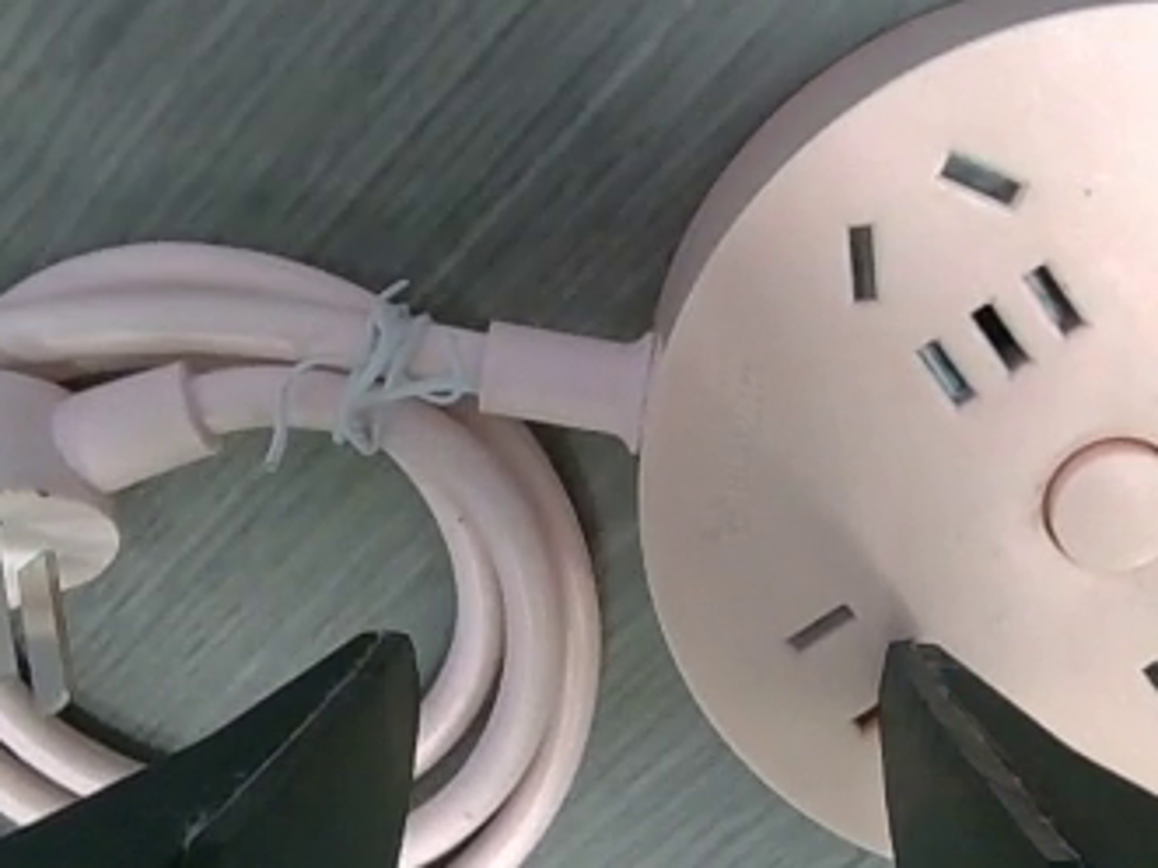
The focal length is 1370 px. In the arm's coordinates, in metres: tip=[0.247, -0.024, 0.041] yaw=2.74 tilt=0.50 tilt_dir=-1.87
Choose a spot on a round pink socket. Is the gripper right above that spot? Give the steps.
Round pink socket: at (1135, 414)
Going straight down, the gripper lands at: (644, 660)
Offset right in the image ≈ 0.050 m
Offset up in the image ≈ 0.030 m
Image right, in the arm's axes = (cos(yaw), sin(yaw)) = (cos(2.74), sin(2.74)) = (-0.920, 0.391)
Image up, in the arm's axes = (-sin(yaw), cos(yaw)) = (-0.391, -0.920)
Move = offset right × image right + offset up × image up = 0.050 × (-0.920, 0.391) + 0.030 × (-0.391, -0.920) = (-0.058, -0.008) m
Target = tip + move = (0.247, -0.024) + (-0.058, -0.008) = (0.189, -0.032) m
Distance to move = √((-0.058)² + (-0.008)²) = 0.059 m
Lined up (within 0.02 m)? 0.059 ≥ 0.02, so no
